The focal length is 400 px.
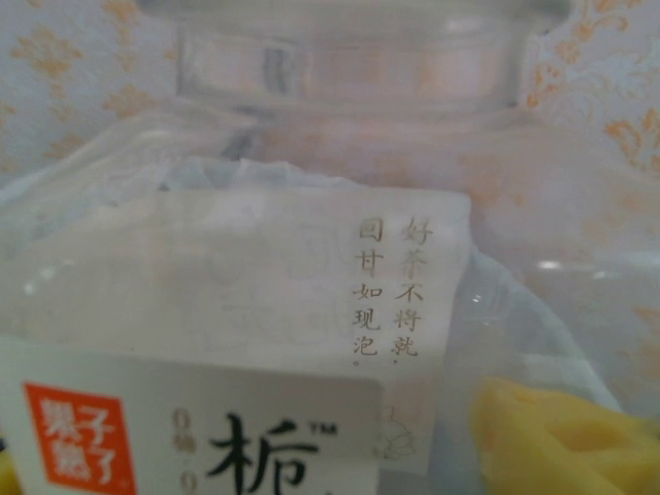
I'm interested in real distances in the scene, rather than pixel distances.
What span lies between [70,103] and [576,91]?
1.624ft

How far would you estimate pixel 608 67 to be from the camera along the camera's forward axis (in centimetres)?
19.0

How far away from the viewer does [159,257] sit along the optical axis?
18.8cm

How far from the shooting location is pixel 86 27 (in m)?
0.404

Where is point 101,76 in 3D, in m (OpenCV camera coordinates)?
(-0.259, -0.186, 0.445)

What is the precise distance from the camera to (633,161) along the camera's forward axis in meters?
0.190

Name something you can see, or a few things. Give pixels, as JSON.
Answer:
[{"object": "white label", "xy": [310, 279]}]

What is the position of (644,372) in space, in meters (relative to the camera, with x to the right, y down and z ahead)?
(0.158, 0.066, 0.204)

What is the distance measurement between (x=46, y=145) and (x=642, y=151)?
1.859ft

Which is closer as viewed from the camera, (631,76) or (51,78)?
(631,76)

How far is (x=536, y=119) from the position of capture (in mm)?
225

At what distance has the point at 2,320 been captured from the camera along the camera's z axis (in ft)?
0.486

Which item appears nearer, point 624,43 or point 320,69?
point 624,43

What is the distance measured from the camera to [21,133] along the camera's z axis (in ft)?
1.473

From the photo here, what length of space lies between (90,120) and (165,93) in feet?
0.304

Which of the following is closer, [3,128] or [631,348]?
[631,348]

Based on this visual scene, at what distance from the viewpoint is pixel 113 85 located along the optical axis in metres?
0.458

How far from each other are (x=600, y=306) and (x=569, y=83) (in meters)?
0.117
